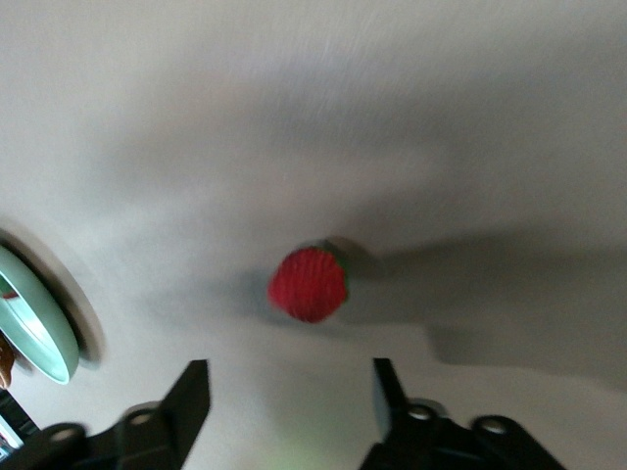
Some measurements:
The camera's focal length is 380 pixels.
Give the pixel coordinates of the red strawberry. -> (309, 284)
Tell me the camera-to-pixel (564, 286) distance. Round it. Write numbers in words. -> thirteen centimetres
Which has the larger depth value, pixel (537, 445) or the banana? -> not in this picture
